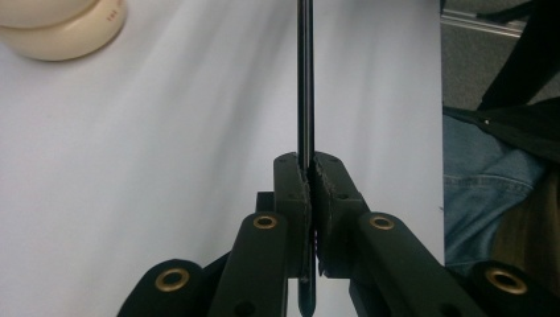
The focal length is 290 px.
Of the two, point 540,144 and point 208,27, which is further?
point 540,144

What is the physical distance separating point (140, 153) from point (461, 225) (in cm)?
31.9

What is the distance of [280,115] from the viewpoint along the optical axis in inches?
8.83

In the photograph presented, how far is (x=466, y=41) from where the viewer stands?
3.807 feet

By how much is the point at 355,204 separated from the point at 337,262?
18 mm

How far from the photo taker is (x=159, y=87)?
233mm

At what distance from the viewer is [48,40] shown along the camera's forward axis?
220 millimetres

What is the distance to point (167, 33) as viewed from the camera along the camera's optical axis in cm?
25.7

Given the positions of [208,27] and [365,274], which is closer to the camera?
[365,274]

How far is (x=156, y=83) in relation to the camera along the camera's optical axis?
234 millimetres

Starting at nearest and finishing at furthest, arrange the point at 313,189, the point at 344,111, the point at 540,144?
the point at 313,189
the point at 344,111
the point at 540,144

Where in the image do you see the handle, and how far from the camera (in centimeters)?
(305, 99), 11.3 centimeters

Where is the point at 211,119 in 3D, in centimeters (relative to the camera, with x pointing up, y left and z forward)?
(3.0, 5.3, 22.2)

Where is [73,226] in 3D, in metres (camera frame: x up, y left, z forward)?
(-0.044, 0.136, 0.186)

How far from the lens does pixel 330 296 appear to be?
17.2 cm

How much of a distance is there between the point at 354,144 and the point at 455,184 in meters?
0.169

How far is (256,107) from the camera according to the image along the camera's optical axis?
22.7 cm

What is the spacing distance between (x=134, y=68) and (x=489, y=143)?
38.2 centimetres
